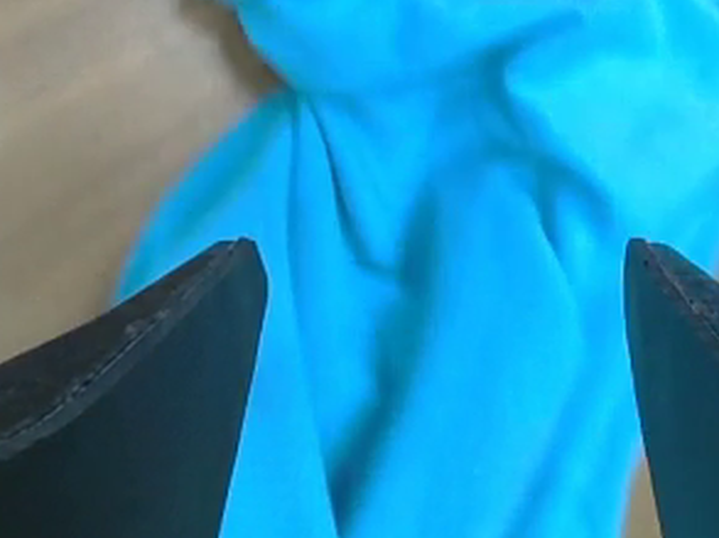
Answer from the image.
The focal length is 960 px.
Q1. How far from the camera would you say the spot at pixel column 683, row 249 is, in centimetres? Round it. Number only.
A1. 29

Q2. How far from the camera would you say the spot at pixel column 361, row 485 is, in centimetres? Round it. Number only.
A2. 27

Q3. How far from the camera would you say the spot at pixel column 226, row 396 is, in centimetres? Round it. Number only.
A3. 14

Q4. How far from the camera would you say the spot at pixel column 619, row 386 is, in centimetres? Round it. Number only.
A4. 28

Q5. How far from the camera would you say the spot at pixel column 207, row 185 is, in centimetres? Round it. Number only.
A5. 27

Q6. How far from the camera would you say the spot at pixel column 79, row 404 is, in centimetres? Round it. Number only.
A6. 9

